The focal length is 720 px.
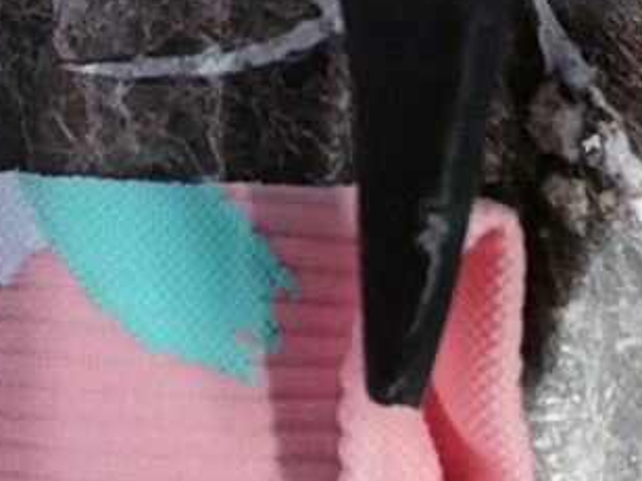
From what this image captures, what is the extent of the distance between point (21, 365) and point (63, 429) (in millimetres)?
11

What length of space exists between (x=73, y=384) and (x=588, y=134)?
0.309ft

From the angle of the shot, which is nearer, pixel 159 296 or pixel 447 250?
pixel 447 250

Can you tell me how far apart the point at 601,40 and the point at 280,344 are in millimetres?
80

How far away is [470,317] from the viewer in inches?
3.86

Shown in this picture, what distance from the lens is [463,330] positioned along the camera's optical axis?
0.098 metres

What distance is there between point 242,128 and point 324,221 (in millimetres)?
21

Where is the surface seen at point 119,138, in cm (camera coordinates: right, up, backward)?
(-3.3, 1.6, -11.3)

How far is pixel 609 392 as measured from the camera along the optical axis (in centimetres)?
11.0

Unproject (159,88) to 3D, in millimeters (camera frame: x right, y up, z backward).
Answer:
(-27, 25, -115)

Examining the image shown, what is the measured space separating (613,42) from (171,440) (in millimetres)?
103

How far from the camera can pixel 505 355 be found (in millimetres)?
97

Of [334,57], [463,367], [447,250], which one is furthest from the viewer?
[334,57]

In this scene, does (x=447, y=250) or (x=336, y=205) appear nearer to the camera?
(x=447, y=250)

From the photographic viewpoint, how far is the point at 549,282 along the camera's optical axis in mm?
113

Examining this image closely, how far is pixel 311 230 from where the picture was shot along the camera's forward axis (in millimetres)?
110

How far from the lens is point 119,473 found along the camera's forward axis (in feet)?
0.326

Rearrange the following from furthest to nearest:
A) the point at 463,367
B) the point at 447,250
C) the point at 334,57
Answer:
the point at 334,57, the point at 463,367, the point at 447,250

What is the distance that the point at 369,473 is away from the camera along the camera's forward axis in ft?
0.310

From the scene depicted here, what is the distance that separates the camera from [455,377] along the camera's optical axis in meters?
0.097

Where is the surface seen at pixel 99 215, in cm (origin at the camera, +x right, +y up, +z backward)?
(-3.4, 0.3, -10.5)

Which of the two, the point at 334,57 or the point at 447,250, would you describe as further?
the point at 334,57
